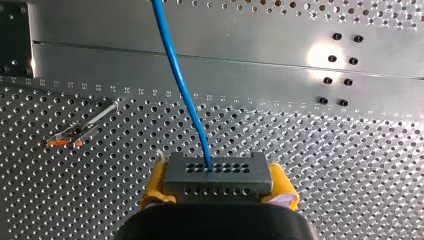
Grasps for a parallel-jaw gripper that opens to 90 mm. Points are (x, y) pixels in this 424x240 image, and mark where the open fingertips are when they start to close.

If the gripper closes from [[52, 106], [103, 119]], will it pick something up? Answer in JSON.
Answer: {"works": false, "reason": "misses"}

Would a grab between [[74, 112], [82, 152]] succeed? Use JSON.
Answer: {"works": true}

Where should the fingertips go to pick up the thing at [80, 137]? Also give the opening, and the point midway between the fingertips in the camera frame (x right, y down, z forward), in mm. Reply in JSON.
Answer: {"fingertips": [[72, 116], [83, 149]], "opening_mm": 39, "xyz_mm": [-151, 5, 338]}

